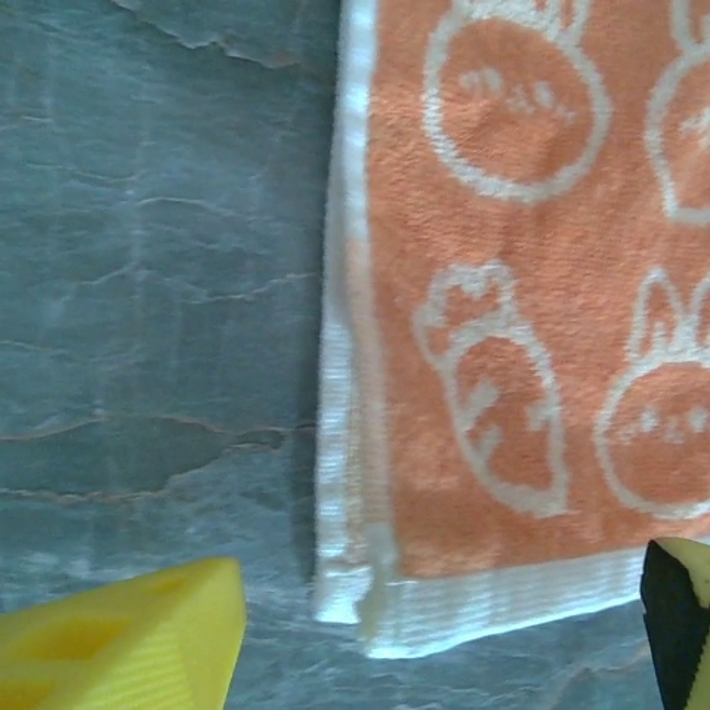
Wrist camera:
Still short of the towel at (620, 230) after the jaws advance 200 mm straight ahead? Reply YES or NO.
NO
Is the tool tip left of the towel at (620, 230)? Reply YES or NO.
YES
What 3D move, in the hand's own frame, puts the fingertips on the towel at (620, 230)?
48 mm right, 34 mm up, 89 mm forward
